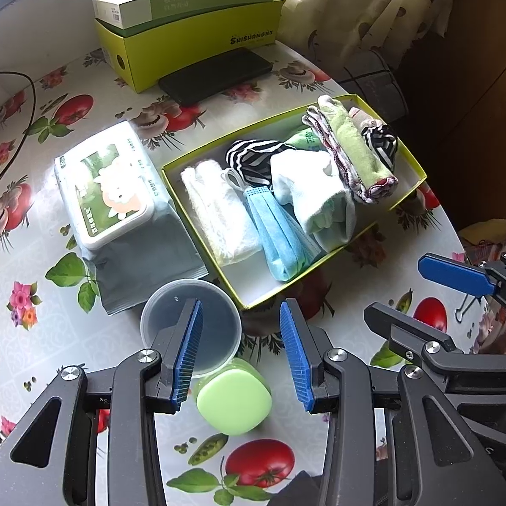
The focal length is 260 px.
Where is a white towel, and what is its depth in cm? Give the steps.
Location: (215, 206)
Endpoints: (198, 221), (241, 201)
Apparent size = √((241 - 198)² + (221 - 201)²) = 47 px
True size ≈ 4.4 cm
Distance = focal length · true size / apparent size = 260 · 4.4 / 47 = 24.3 cm
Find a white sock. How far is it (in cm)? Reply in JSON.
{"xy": [317, 192], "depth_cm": 18.9}
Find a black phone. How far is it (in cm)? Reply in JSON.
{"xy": [215, 75], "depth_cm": 31.8}
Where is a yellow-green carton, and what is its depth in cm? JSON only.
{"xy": [189, 40], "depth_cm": 28.2}
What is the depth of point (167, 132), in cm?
28.9
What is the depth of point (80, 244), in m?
0.176
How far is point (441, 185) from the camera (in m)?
0.786
